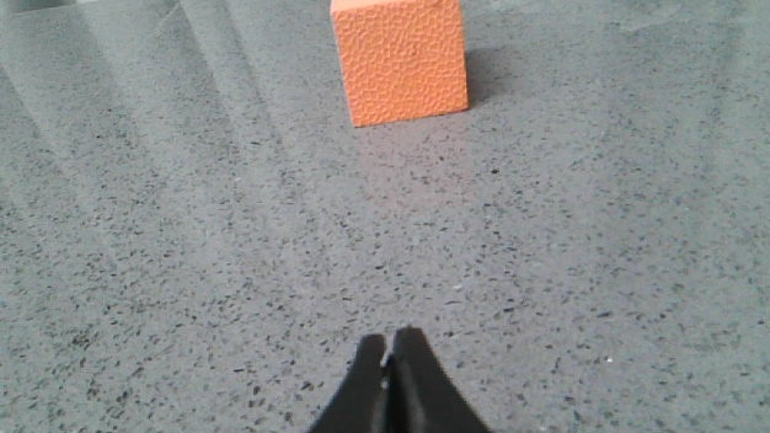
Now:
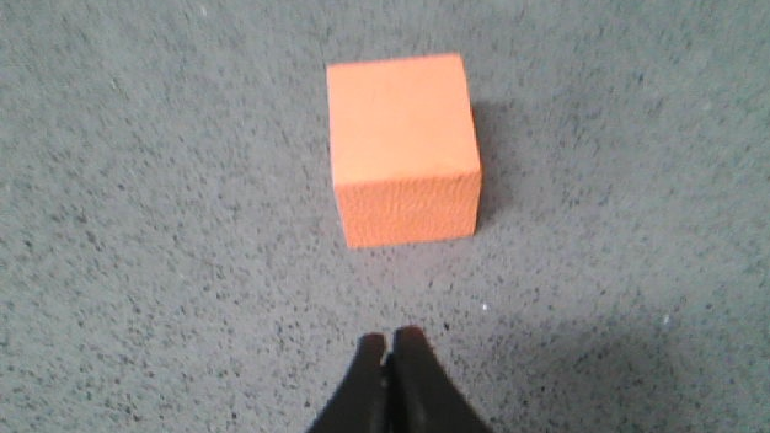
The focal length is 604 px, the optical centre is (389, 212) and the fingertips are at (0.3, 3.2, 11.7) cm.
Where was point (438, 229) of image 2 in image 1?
[432, 93]
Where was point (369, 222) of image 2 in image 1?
[367, 78]
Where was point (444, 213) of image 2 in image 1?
[434, 64]
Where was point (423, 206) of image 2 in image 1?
[413, 50]
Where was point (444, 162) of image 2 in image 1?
out of view
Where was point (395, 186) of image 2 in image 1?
[384, 14]
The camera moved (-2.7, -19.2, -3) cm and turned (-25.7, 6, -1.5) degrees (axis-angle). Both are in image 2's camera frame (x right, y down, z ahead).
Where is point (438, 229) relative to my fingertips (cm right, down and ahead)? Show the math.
In image 1: (432, 93)
Lens distortion: small
Without the rotation = (432, 93) rotated by (25.7, -6, 1.5) degrees = (378, -239)
Disparity in y = -239 − 229 = -468 px
Pixels from centre = -239 − 212 = -451 px
Depth = (focal length × move down − pixels from centre × move ahead) ÷ disparity = (604 × (-19.2) − (-451) × (-3)) ÷ (-468) = (-11596.8 − 1353) ÷ (-468) = -12949.8 ÷ (-468) = 27.7 cm
Right of the camera = (x − centre x) × depth ÷ focal length = (438 − 389) × 27.7 ÷ 604 = 2.2 cm
Down from the camera = (y − centre y) × depth ÷ focal length = (229 − 212) × 27.7 ÷ 604 = 0.8 cm
From the fingertips = (right, down, depth) − fingertips = (2.2, 0.8, 27.7) − (0.3, 3.2, 11.7) = (1.9, -2.4, 16.0) cm
Between the fingers? no
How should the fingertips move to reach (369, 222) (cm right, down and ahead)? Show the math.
In image 1: (367, 78)
Lens distortion: small
Without the rotation = (367, 78) rotated by (25.7, -6, 1.5) degrees = (297, -269)
Disparity in y = -269 − 222 = -491 px
Pixels from centre = -269 − 212 = -481 px
Depth = (focal length × move down − pixels from centre × move ahead) ÷ disparity = (604 × (-19.2) − (-481) × (-3)) ÷ (-491) = (-11596.8 − 1443) ÷ (-491) = -13039.8 ÷ (-491) = 26.6 cm
Right of the camera = (x − centre x) × depth ÷ focal length = (369 − 389) × 26.6 ÷ 604 = -0.9 cm
Down from the camera = (y − centre y) × depth ÷ focal length = (222 − 212) × 26.6 ÷ 604 = 0.4 cm
From the fingertips = (right, down, depth) − fingertips = (-0.9, 0.4, 26.6) − (0.3, 3.2, 11.7) = (-1.2, -2.8, 14.9) cm
Between the fingers? no
